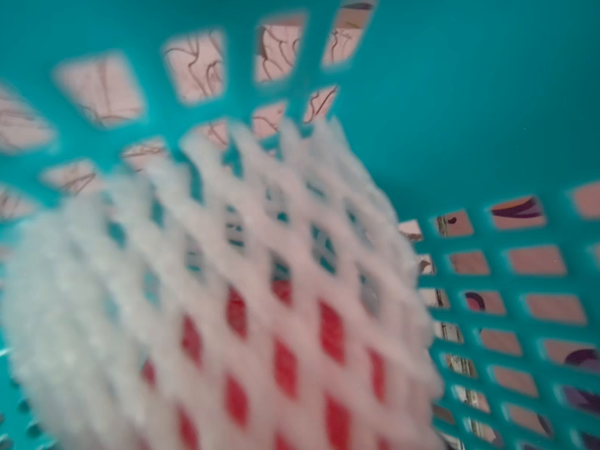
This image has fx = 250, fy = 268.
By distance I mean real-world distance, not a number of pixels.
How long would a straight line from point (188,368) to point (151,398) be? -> 1.1 centimetres
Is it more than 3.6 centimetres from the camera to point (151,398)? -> yep
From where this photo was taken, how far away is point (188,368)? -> 5.7 centimetres
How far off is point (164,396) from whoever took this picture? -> 5.6 centimetres
